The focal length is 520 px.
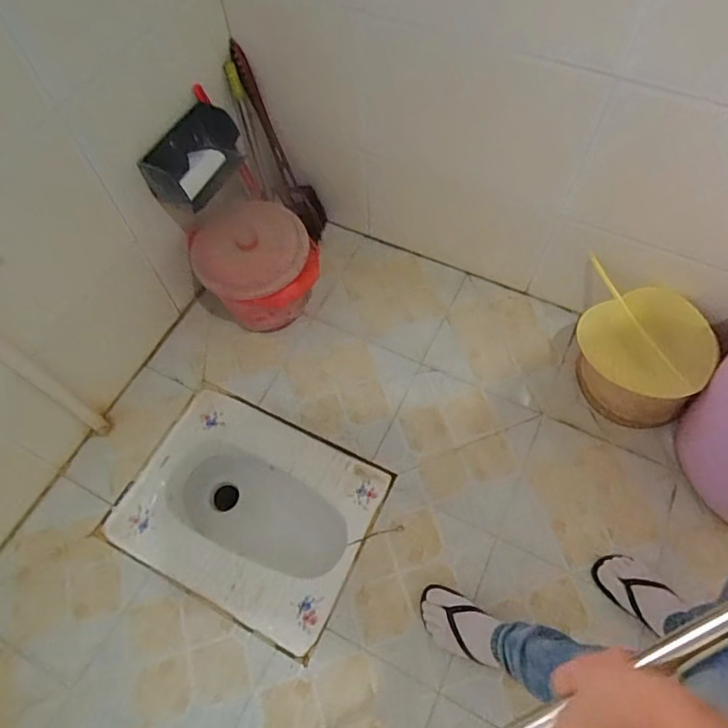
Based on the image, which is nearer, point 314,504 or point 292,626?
point 292,626

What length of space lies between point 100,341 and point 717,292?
1.306 m

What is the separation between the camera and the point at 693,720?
0.347 metres

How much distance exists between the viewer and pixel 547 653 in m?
0.809

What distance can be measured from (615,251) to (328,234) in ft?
2.224

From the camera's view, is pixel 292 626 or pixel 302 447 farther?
pixel 302 447

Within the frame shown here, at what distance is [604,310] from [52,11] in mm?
1116

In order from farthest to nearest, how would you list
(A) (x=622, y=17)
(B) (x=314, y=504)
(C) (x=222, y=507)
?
1. (C) (x=222, y=507)
2. (B) (x=314, y=504)
3. (A) (x=622, y=17)

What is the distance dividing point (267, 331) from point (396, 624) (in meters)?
0.689

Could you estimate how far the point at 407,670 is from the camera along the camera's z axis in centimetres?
94.3

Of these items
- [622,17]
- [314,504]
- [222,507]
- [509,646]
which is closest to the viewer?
[622,17]

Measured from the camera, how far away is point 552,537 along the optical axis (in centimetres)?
104.4

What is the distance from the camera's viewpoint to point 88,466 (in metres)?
1.119

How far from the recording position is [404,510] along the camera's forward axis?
42.28 inches

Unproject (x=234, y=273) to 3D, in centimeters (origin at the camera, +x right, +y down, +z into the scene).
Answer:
(-26.7, -18.6, 107.0)

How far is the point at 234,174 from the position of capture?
1088mm

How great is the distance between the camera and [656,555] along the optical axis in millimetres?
995

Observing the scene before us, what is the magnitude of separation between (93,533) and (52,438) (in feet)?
0.693

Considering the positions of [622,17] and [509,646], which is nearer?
[622,17]

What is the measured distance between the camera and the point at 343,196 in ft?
4.247

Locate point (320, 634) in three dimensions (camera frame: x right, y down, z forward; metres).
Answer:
(-0.082, 0.509, 0.975)

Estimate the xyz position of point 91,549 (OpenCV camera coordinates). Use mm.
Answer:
(-550, 376, 1048)

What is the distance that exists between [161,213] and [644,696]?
3.593 feet
